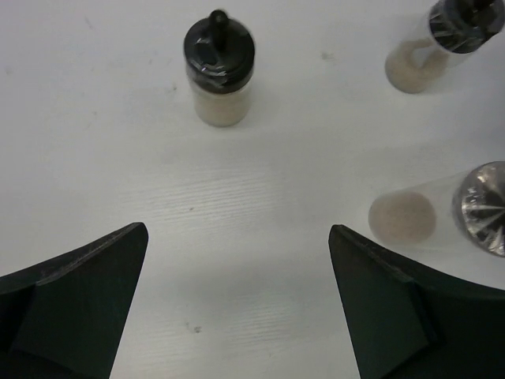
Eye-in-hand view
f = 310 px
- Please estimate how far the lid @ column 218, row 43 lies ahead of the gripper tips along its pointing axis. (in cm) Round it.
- 17 centimetres
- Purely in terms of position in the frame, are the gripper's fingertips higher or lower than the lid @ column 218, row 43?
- Lower
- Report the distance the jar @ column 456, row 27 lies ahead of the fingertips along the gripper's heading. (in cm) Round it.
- 22 centimetres
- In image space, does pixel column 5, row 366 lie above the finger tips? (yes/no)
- No
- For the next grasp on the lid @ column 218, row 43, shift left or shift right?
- Left
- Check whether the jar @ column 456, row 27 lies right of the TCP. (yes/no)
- Yes
